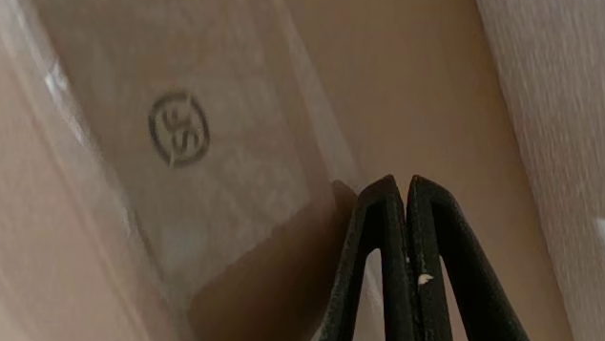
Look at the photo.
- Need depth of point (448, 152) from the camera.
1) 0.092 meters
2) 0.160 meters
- 2)
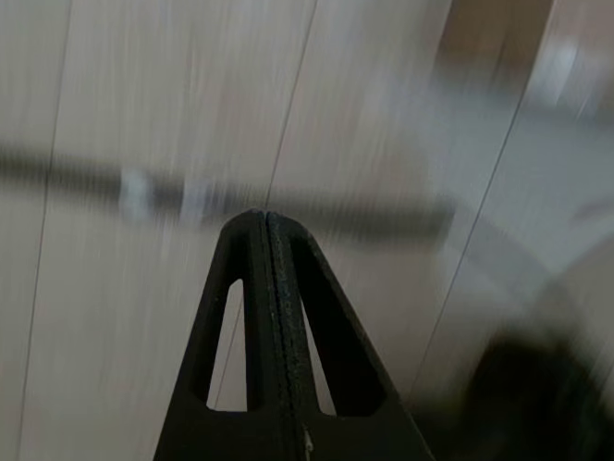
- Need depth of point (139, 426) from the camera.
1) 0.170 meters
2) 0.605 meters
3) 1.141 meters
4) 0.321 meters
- 2)
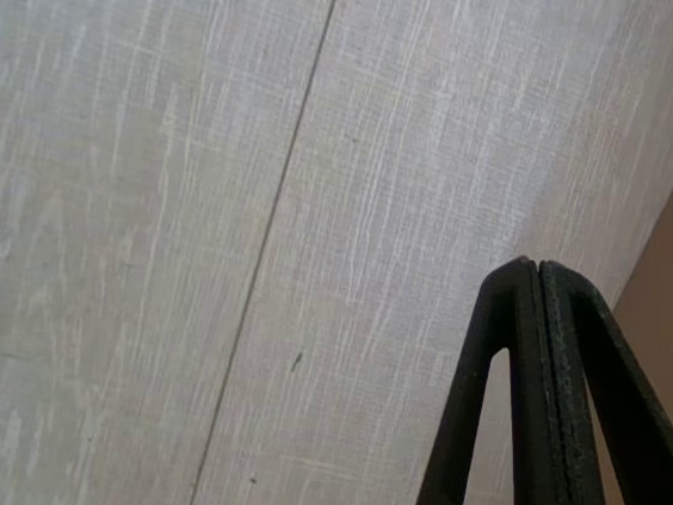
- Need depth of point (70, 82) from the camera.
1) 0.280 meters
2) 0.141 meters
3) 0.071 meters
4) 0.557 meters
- 1)
